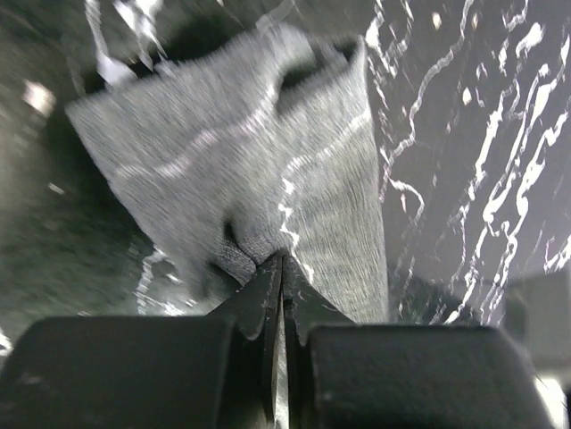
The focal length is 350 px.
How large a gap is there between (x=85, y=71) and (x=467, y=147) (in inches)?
7.68

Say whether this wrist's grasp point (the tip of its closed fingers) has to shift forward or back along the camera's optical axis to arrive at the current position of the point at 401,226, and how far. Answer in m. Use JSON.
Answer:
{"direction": "forward", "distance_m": 0.052}

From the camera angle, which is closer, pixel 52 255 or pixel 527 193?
pixel 52 255

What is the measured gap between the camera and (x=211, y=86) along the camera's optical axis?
4.22 inches

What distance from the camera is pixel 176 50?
0.10 m

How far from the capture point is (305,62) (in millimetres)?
123

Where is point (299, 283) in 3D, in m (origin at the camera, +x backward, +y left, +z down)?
(-0.107, -0.004, 0.020)

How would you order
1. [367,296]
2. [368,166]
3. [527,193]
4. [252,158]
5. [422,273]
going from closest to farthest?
[252,158], [368,166], [367,296], [422,273], [527,193]

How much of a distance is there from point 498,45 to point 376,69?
85 mm

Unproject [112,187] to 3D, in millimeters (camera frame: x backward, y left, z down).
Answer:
(-108, 55, -10)

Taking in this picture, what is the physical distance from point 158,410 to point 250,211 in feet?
0.33

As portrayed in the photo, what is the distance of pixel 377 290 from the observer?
7.54 inches

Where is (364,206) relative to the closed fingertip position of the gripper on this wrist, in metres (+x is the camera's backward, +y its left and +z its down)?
(-0.015, -0.039, -0.025)

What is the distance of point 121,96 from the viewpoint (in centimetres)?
9.9

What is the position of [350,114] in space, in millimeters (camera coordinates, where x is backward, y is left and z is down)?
(-139, -25, -41)

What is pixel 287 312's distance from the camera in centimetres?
8.7

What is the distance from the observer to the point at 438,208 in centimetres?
21.4

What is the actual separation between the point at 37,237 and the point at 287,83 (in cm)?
9.5

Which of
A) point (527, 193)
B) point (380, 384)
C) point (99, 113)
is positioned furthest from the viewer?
point (527, 193)

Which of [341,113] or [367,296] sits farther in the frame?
[367,296]

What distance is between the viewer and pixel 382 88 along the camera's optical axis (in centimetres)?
15.2

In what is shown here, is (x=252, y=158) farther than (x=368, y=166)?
No

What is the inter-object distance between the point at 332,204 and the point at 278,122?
46mm

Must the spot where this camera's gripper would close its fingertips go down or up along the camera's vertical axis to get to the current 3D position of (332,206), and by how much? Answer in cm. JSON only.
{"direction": "up", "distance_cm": 2.4}

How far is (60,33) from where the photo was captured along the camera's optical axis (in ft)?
0.29

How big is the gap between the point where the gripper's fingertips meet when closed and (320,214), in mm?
26

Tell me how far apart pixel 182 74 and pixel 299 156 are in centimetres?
5.0
